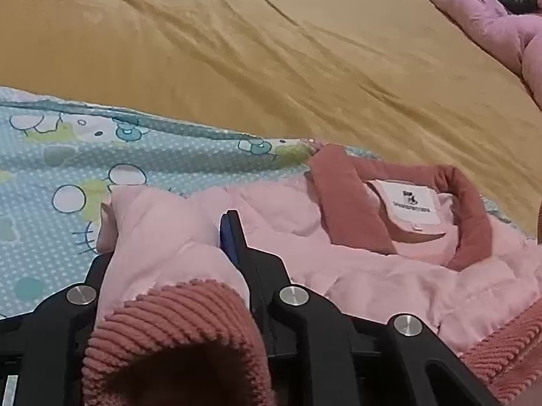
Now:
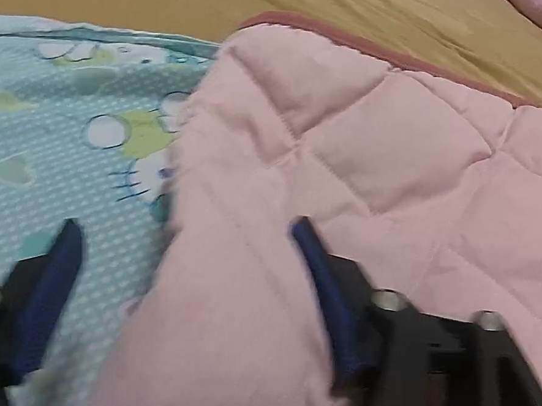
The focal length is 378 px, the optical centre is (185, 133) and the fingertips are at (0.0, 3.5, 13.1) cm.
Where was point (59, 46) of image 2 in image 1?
[30, 118]
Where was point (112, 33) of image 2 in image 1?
[72, 105]
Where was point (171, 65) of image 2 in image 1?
[118, 142]
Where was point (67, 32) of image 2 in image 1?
[35, 104]
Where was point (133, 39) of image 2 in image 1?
[89, 111]
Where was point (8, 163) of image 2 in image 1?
out of view
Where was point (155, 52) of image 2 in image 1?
[107, 123]
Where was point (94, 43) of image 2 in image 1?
[57, 115]
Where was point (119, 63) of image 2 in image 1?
[78, 139]
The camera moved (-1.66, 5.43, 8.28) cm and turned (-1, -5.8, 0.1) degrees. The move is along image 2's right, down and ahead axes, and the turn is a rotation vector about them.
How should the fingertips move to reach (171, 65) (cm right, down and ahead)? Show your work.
Match in image 1: (118, 142)
Lens distortion: small
Corrected for the turn = (118, 142) rotated by (1, 5.8, -0.1) degrees = (157, 135)
Shift in y = 135 − 65 = 70 px
Pixels from centre = 135 − 133 = 2 px
Depth = (focal length × move down − pixels from centre × move ahead) / shift = (378 × 5.43 − 2 × 8.28) / 70 = (2052.54 − 16.56) / 70 = 2035.98 / 70 = 29.1 cm
Right of the camera = (x − centre x) × depth / focal length = (171 − 185) × 29.1 / 378 = -1.1 cm
Down from the camera = (y − centre y) × depth / focal length = (65 − 133) × 29.1 / 378 = -5.2 cm
From the fingertips = (right, down, depth) − fingertips = (-1.1, -5.2, 29.1) − (0.0, 3.5, 13.1) = (-1.1, -8.7, 16.0) cm
Between the fingers? no
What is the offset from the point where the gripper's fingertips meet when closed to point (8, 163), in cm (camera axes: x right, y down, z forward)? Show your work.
Match in image 1: out of view, so can't triangulate
Depth ≈ 22.2 cm
Right of the camera ≈ -11.3 cm
Down from the camera ≈ 1.9 cm
From the fingertips = (right, down, depth) − fingertips = (-11.3, 1.9, 22.2) − (0.0, 3.5, 13.1) = (-11.3, -1.6, 9.1) cm
Between the fingers? no
